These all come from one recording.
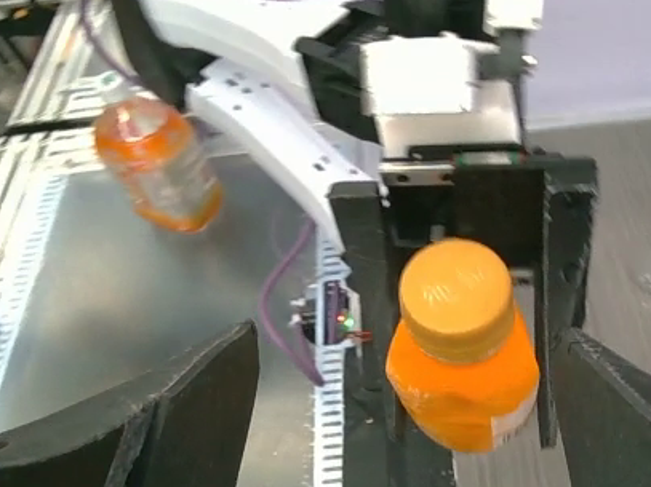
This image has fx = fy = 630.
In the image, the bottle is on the right.
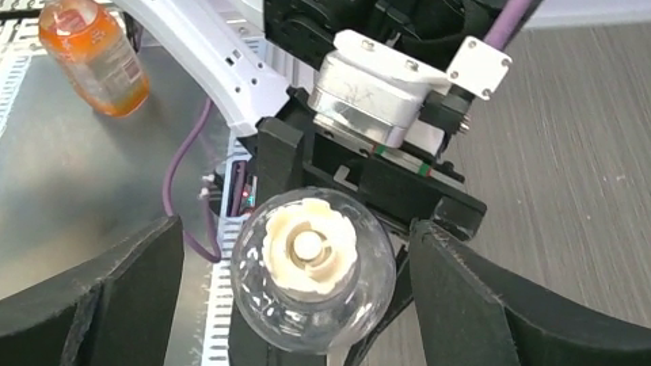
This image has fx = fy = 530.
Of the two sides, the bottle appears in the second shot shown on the left.
